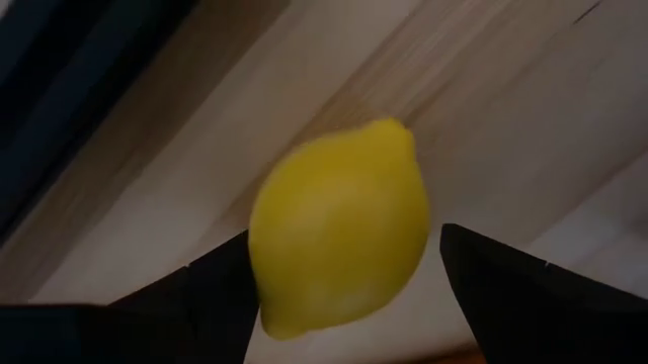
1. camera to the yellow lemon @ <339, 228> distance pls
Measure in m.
0.08m
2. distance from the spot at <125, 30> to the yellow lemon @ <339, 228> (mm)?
63mm
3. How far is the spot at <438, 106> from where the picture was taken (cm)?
9cm
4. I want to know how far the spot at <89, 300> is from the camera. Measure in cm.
10cm
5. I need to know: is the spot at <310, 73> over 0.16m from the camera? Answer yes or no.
No
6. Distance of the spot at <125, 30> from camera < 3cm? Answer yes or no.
No
